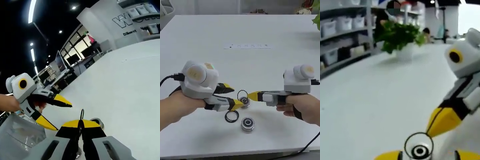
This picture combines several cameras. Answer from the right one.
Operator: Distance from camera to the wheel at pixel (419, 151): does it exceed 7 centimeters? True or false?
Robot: true
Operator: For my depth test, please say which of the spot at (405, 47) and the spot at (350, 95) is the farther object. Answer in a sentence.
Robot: The spot at (405, 47) is further away.
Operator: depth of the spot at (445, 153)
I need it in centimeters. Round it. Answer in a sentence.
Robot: The depth is 16 centimeters.
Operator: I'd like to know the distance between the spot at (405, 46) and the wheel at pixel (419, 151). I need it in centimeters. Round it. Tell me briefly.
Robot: Approximately 71 centimeters.
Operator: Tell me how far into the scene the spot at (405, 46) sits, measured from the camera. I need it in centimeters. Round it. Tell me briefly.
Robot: 78 centimeters from the camera.
